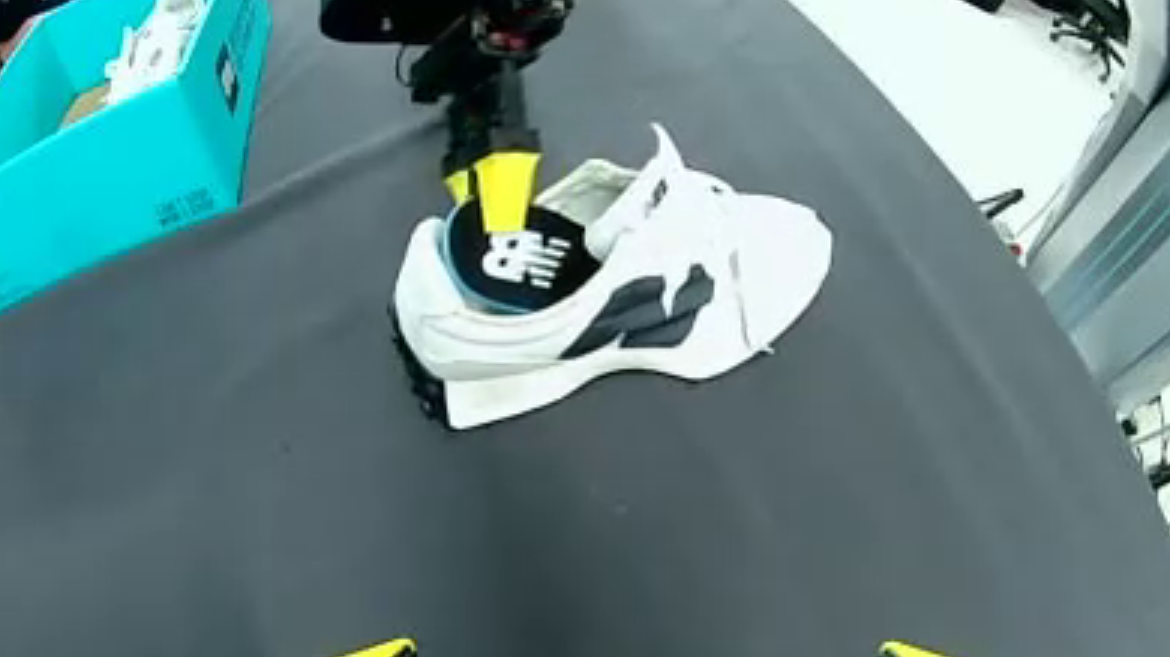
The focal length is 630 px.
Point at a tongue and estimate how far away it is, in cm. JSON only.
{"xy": [646, 190], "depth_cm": 29.8}
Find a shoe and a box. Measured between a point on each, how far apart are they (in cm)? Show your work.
Shoe: pixel (706, 265), depth ≈ 36.1 cm
Box: pixel (133, 181), depth ≈ 33.7 cm
Difference across the image ≈ 43.5 cm
Depth difference = 36.1 - 33.7 = 2.4 cm
Straight-line distance = √(difference across the image² + depth difference²) = √(43.5² + 2.4²) = 43.6 cm
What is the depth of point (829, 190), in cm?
51.3
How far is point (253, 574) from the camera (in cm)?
30.6
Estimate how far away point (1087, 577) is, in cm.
38.0
